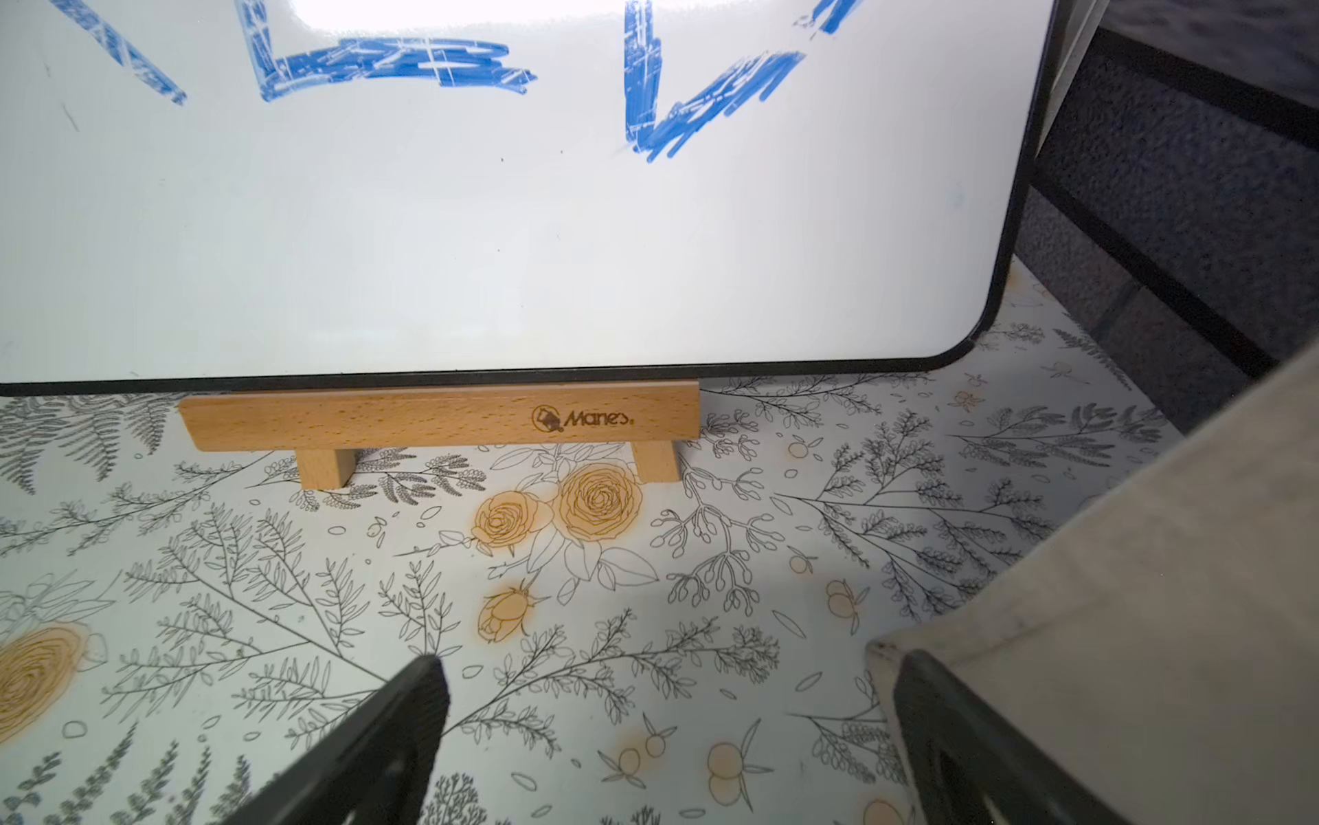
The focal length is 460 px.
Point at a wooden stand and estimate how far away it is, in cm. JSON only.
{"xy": [327, 425], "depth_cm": 17.0}
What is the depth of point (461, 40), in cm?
14.5
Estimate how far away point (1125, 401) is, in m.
0.235
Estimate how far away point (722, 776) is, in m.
0.144
